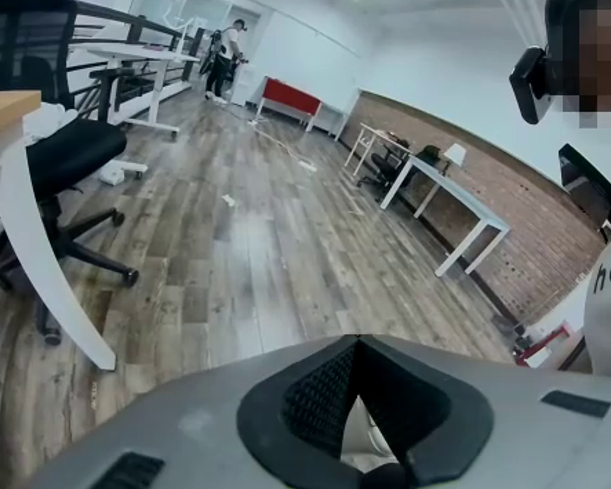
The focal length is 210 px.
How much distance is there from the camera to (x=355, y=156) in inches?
155.09

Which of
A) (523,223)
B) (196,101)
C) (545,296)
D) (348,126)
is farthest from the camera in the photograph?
(348,126)

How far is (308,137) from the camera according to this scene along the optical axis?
3.819 meters

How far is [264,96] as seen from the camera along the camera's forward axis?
11.365ft

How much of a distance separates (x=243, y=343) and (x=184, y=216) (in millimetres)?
789

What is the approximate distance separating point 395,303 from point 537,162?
2.112m

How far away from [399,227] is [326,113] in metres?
3.802

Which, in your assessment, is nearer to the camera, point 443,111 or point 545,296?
point 545,296

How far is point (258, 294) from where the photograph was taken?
3.210 feet

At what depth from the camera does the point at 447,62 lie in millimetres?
2056

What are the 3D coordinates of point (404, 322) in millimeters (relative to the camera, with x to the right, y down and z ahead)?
(584, 486, 1132)

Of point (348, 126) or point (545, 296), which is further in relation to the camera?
point (348, 126)

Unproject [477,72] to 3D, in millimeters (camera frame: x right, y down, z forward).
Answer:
(2165, -2347, 1658)

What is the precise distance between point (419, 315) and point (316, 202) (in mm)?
1278

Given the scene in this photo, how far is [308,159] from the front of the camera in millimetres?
2763

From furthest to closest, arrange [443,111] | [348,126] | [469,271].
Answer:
[348,126] > [443,111] > [469,271]

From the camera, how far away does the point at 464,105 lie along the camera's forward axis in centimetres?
192.4

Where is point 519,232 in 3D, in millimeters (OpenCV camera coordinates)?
(2191, -102, 1465)

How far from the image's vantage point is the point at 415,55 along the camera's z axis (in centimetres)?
260.0

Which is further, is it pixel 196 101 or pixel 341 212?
pixel 196 101

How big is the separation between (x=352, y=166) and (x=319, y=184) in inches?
59.42

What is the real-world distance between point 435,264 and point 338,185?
142.8 centimetres

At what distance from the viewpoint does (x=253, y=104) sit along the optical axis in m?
4.039
